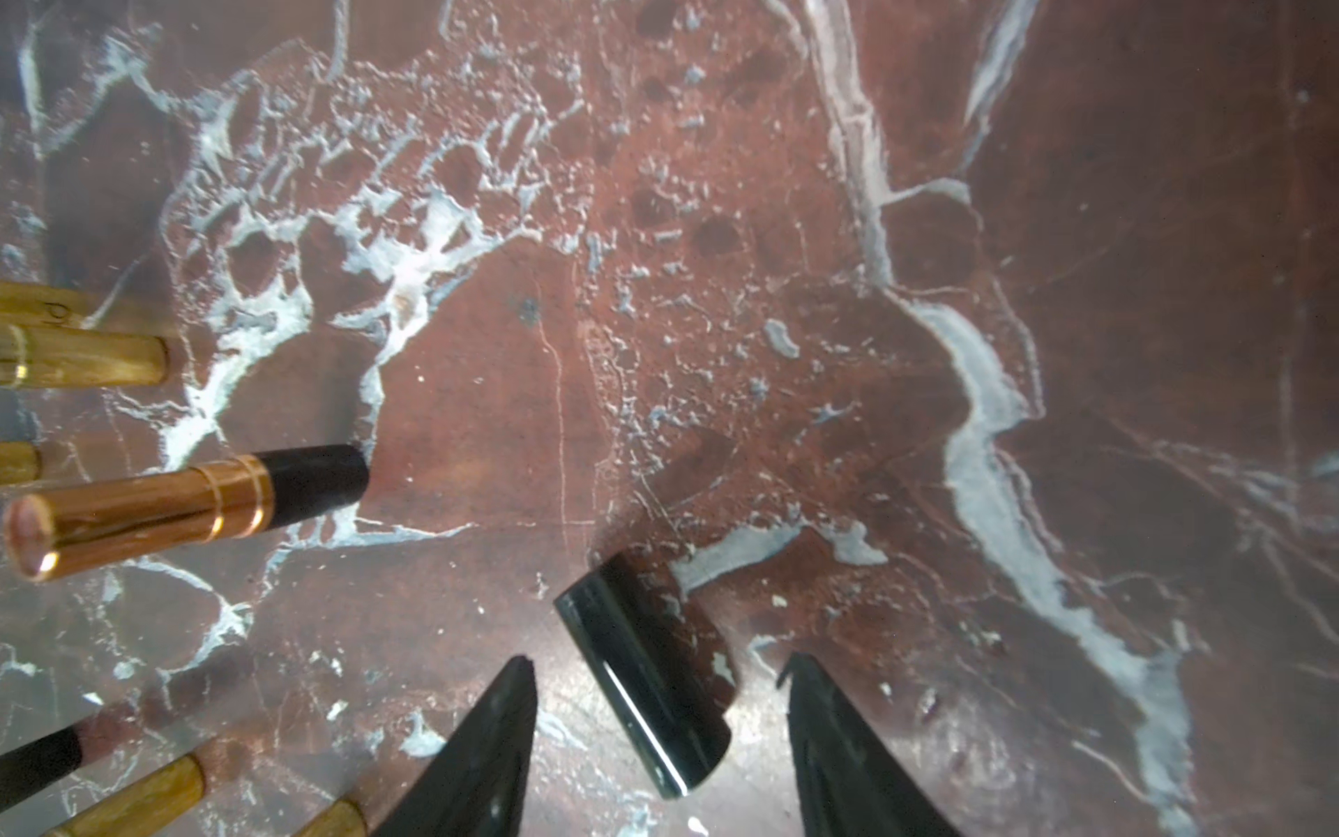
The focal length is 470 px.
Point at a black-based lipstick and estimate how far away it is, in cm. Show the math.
Position in the image: (181, 507)
Endpoints: (179, 471), (195, 542)
Size in the image = √((195 - 179)² + (542 - 471)²) = 73 px
Physical size ≈ 1.6 cm
Depth = focal length × physical size / size in the image = 470 × 1.6 / 73 = 10.3 cm
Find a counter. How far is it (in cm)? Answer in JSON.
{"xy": [724, 291], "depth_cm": 11.3}
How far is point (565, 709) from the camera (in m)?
0.131
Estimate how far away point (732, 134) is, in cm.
11.1
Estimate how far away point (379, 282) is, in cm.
14.5
